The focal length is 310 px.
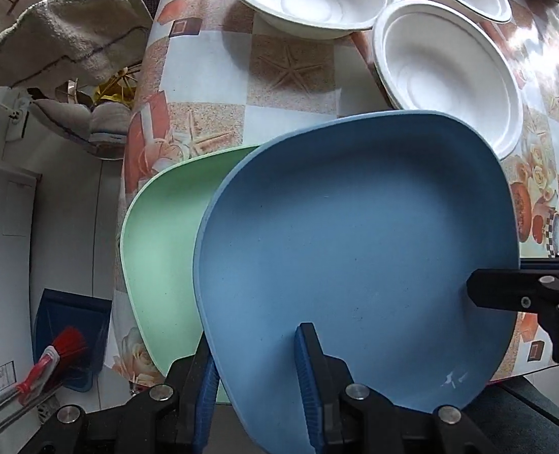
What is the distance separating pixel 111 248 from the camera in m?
0.78

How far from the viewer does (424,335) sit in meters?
0.12

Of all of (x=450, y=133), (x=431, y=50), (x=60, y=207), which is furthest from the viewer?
(x=60, y=207)

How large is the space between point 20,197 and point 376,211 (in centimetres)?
84.8

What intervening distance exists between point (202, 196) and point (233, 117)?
0.203 feet

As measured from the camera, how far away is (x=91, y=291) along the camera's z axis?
76.7 centimetres

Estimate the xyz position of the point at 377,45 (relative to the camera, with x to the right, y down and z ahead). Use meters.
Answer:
(0.064, -0.118, 0.171)

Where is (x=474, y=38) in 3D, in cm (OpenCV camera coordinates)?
(16.5, -16.1, 18.7)

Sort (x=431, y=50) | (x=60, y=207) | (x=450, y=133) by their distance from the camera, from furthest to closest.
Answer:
(x=60, y=207), (x=431, y=50), (x=450, y=133)

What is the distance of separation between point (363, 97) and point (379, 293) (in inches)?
5.77

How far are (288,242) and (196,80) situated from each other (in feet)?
0.51

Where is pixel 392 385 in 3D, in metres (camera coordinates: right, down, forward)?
(0.054, 0.072, 0.125)

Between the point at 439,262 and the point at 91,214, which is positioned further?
the point at 91,214

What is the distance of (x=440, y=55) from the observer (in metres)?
0.20

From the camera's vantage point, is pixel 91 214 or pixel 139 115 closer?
pixel 139 115

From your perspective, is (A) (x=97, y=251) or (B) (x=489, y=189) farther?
(A) (x=97, y=251)

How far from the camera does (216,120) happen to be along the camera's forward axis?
0.20 metres

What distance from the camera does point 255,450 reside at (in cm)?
73.4

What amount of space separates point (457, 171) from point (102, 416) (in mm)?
152

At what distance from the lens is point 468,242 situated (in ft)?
0.41

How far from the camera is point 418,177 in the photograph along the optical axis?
4.72 inches

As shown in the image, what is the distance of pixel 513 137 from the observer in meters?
0.19

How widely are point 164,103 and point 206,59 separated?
0.148 feet
